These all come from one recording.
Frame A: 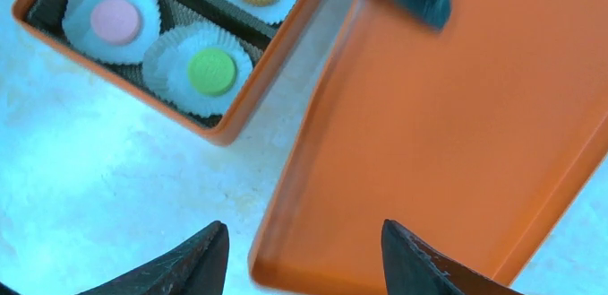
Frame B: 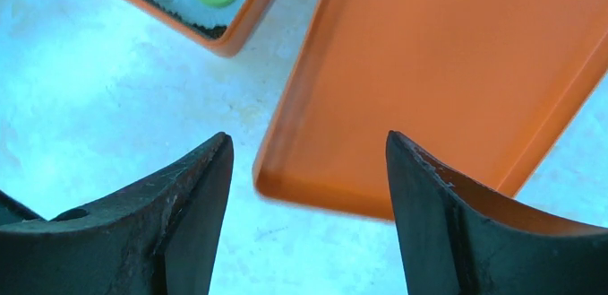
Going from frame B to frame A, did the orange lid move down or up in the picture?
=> Down
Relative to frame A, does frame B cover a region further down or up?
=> Down
